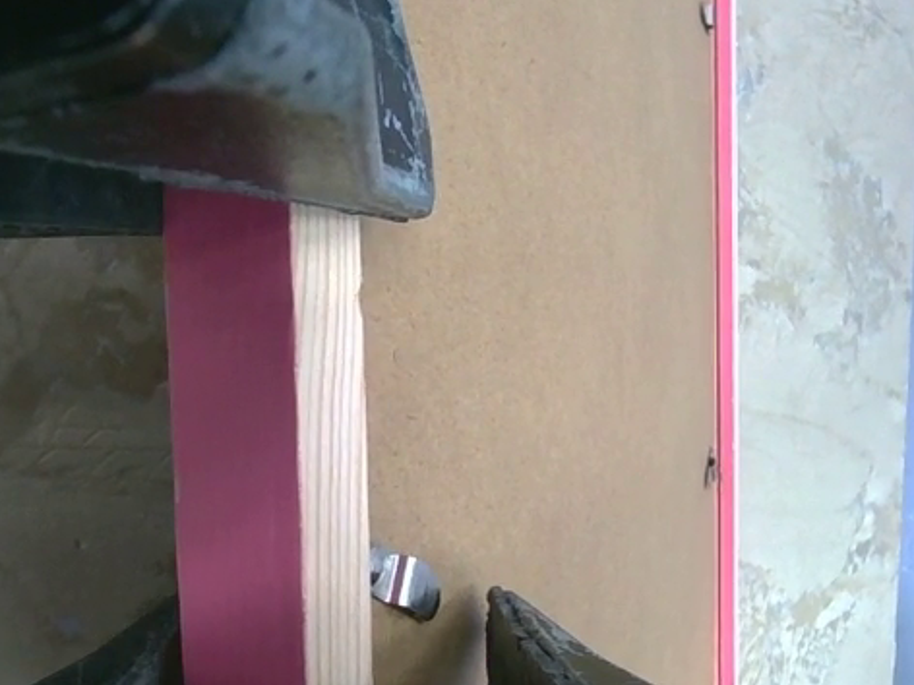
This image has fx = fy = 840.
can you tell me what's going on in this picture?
a close-up shows a flat brown panel with a bright pink edge, plus a strip of pale wood with a dark pink face on the left. dark, scuffed gripper parts poke in from the top left and the bottom. a worn, patchy pale surface runs down the right side.
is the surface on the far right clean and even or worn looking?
it looks worn, with patchy, uneven marks all over it.
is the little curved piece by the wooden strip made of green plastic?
no, it's shiny and silver, and looks like metal.
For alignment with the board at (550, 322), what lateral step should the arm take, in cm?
5 centimeters right
